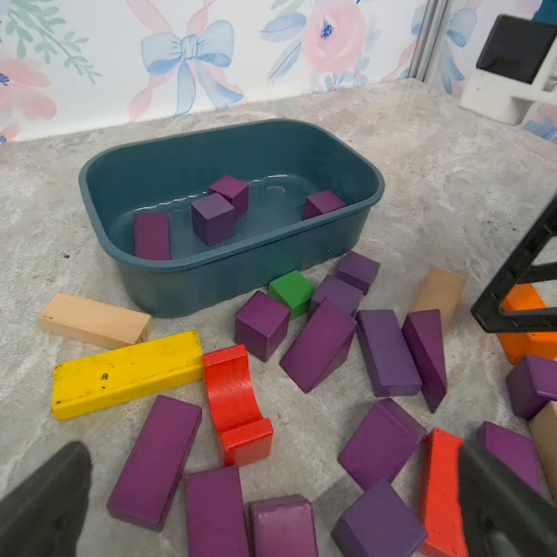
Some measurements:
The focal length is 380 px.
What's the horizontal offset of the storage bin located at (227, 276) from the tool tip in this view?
It comes to 35 millimeters left.
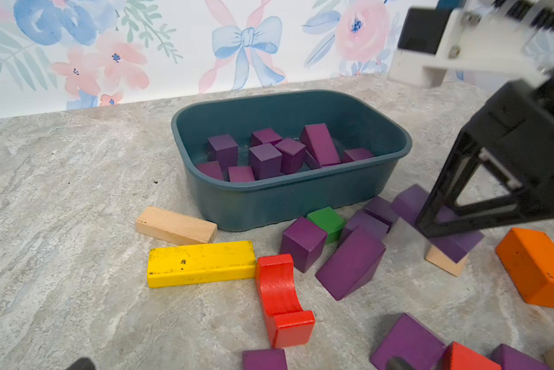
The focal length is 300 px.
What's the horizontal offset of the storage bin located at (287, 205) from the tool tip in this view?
It comes to 43 millimeters right.
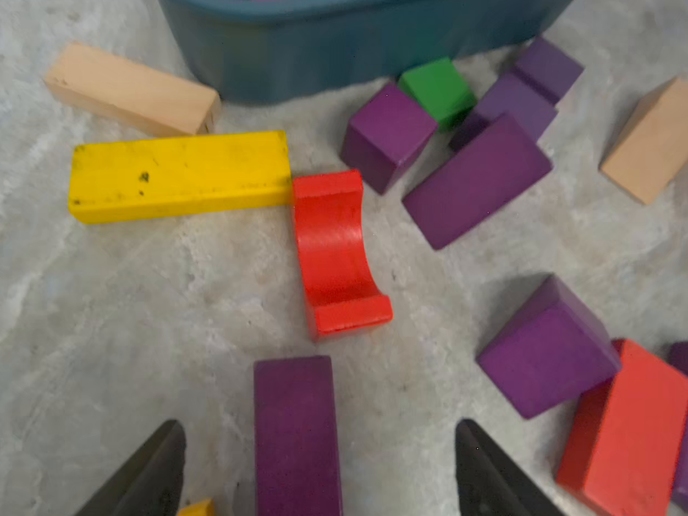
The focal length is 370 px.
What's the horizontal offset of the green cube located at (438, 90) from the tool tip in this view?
It comes to 57 millimeters right.
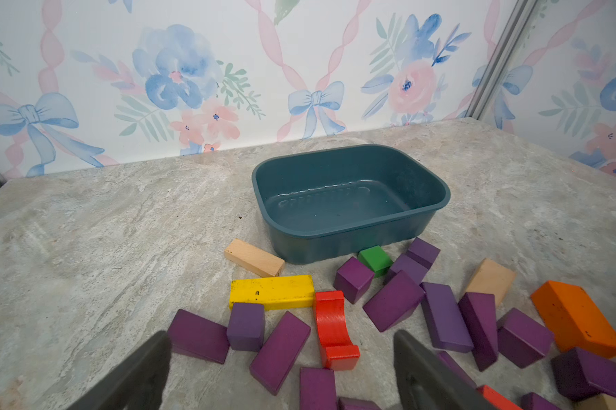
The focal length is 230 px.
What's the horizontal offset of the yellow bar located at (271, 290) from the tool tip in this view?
It comes to 12 millimeters left.
